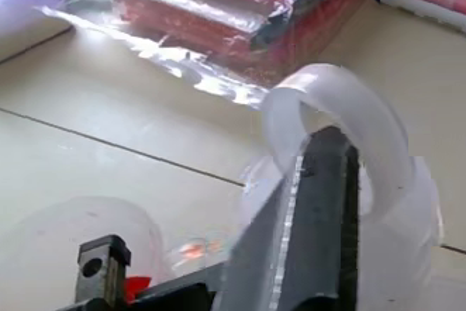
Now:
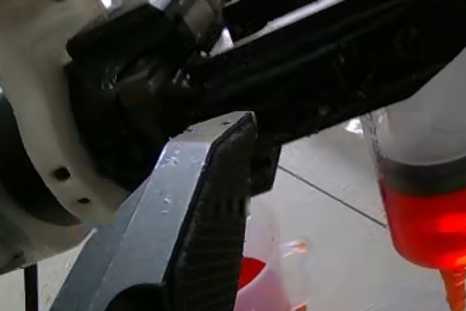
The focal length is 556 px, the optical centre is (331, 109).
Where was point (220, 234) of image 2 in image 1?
on the gripper
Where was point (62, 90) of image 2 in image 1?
out of view
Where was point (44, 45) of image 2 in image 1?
out of view
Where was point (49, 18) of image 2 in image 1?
out of view
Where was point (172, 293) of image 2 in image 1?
on the gripper
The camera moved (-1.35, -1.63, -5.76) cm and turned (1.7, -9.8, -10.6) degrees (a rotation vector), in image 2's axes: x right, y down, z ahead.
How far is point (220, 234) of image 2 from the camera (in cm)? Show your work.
Same point in image 1: it moves with the camera, so can't triangulate
Estimated depth ≈ 7.8 cm
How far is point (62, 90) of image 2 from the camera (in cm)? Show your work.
Same point in image 1: out of view, so can't triangulate
Estimated depth ≈ 13.2 cm
